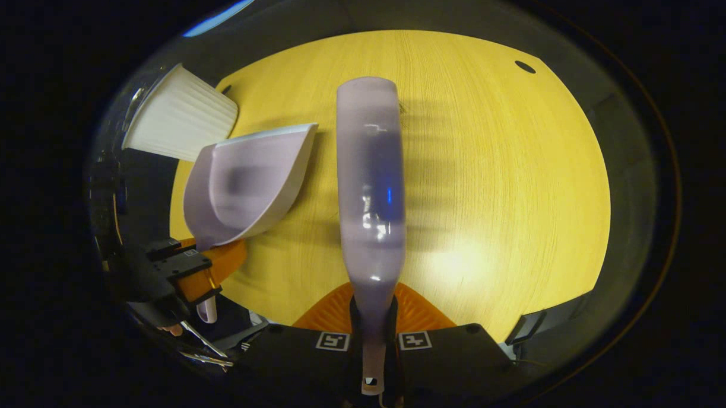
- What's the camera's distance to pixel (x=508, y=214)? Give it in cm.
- Approximately 15.7 cm.
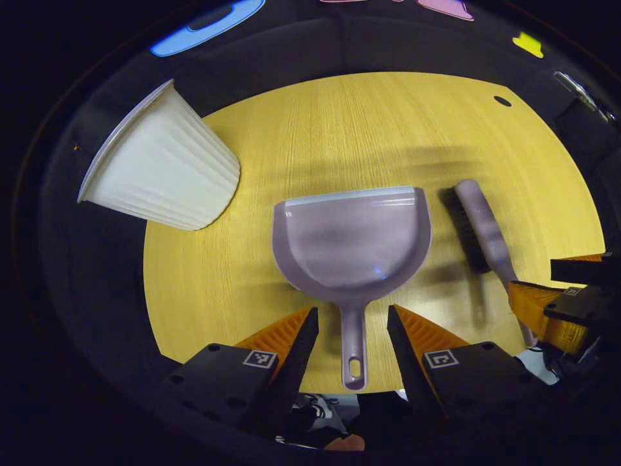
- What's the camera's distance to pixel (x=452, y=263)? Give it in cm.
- Approximately 20.1 cm.
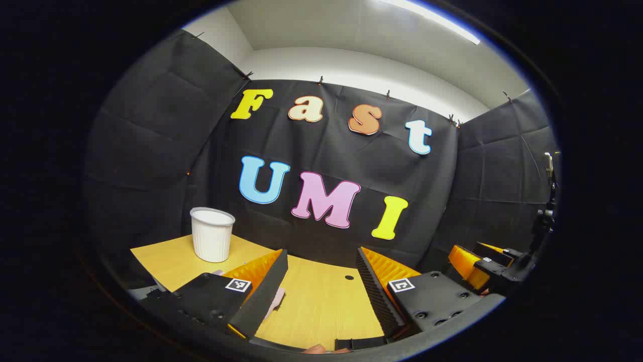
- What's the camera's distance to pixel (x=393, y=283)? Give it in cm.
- Approximately 6.8 cm.
